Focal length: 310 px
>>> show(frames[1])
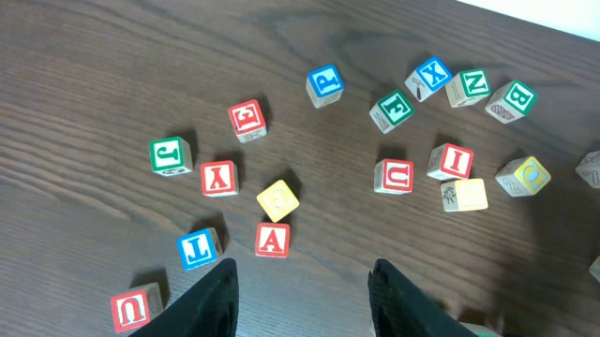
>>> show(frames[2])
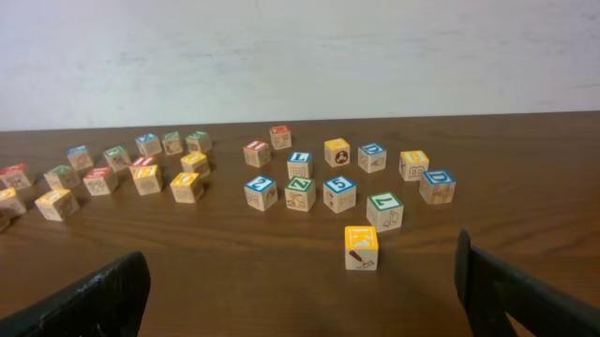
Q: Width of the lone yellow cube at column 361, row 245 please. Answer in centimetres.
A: 3.0cm
